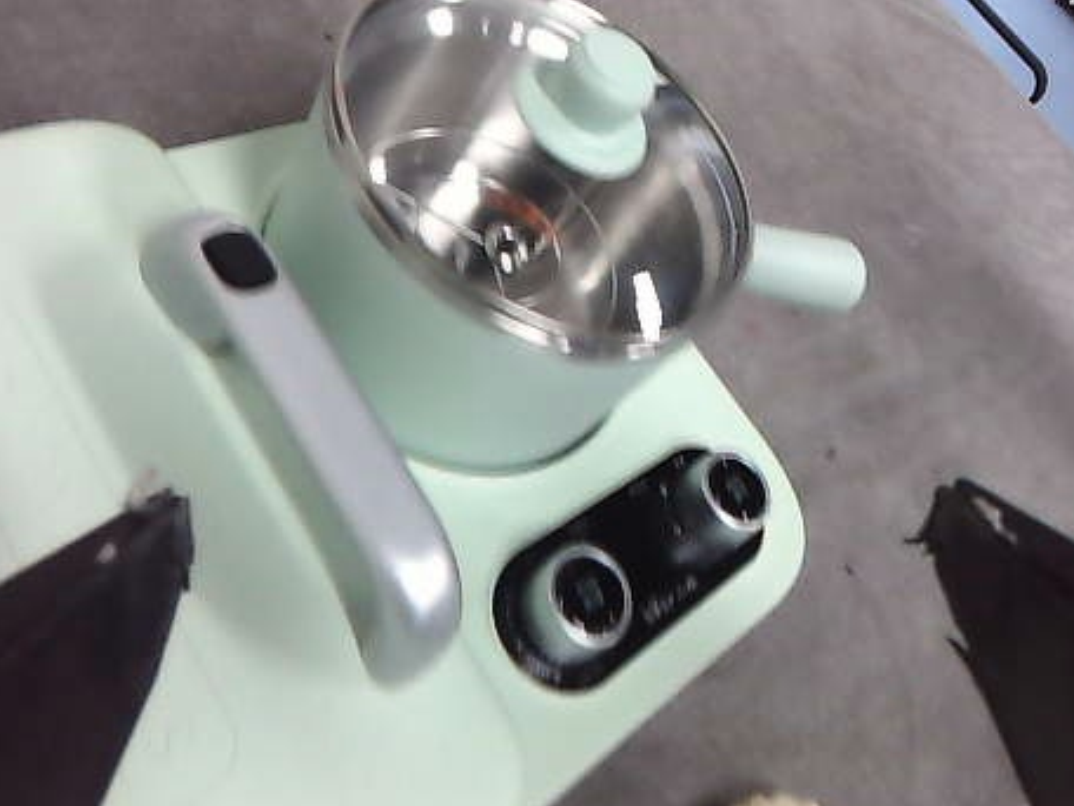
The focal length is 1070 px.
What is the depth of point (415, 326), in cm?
32.5
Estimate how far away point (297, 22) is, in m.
0.553
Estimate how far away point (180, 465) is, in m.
0.297
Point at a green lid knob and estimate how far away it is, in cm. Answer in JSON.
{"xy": [585, 102], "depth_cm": 33.5}
